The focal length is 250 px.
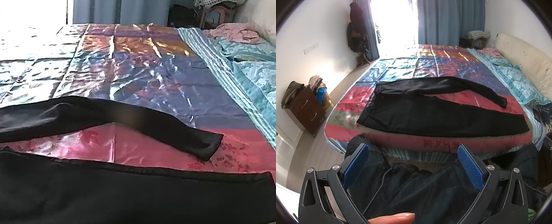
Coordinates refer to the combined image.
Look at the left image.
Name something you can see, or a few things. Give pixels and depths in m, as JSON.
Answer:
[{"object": "pants", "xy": [77, 195], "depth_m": 0.442}]

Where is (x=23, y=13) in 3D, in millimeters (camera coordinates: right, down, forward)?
(-1522, -1413, 2984)

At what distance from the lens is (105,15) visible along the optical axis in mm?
2585

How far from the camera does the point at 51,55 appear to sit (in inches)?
47.22

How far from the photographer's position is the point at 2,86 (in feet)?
2.935

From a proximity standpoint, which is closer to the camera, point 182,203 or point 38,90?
point 182,203

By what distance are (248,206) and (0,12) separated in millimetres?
3691

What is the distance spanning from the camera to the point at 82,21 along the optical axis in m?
2.598

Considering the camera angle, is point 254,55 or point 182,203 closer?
point 182,203

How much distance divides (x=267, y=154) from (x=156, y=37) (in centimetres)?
120.1

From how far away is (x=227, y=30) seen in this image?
1714 millimetres

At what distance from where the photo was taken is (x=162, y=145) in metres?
0.620

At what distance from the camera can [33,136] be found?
1.972ft

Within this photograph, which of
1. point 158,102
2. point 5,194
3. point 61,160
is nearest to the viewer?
point 5,194

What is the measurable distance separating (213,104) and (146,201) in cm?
52.6

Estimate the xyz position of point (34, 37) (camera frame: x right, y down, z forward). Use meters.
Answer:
(-0.677, -0.529, 1.545)

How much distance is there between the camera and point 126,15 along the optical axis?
2550 millimetres

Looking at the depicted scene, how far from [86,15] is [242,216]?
2.604m
